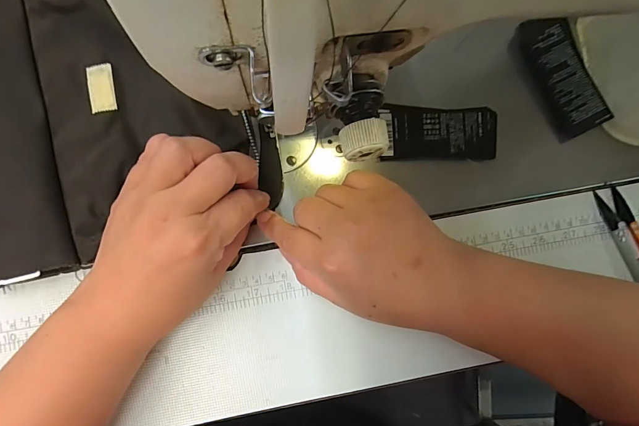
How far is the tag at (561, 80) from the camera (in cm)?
27.9
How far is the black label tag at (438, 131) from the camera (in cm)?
27.4
